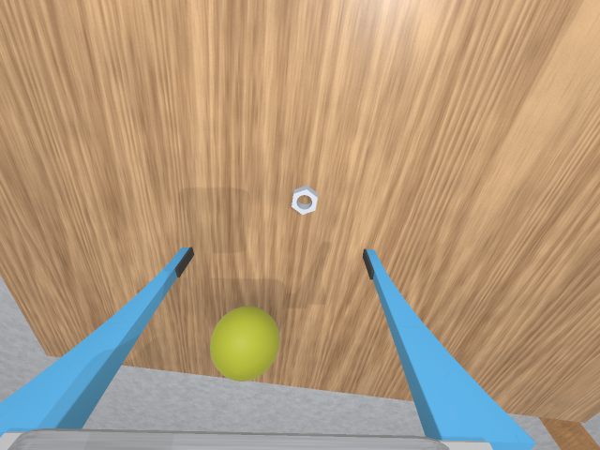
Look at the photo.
Question: Which is closer to where the photo was taken from, the point at (x=583, y=297) or the nut near (x=307, y=206)? Reply in plain English.
Answer: Checking the point at (x=583, y=297) against the nut near (x=307, y=206), the one with less depth is the nut near (x=307, y=206).

Question: If you measured from the camera, how much farther would the point at (x=322, y=350) be than the point at (x=242, y=210)? Reply in plain English.
Answer: The point at (x=322, y=350) is farther from the camera than the point at (x=242, y=210) by 84 mm.

Question: Which is the far one, the point at (x=365, y=12) or the ball near (x=245, y=343)? Reply in plain English.
Answer: Comparing the point at (x=365, y=12) with the ball near (x=245, y=343), the object at greater depth is the ball near (x=245, y=343).

Question: depth check: the point at (x=161, y=378) beyond the point at (x=321, y=39)?
Answer: Yep

Question: Give the depth of the point at (x=347, y=10) relative to the camera. Reply in plain English.
Answer: Relative to the camera, the point at (x=347, y=10) sits at a depth of 148 mm.

Question: Distance of the nut near (x=307, y=206) relative to the point at (x=365, y=12)? Reply in plain English.
Answer: In the real scene, the point at (x=365, y=12) and the nut near (x=307, y=206) are separated by 129 mm, point to point.

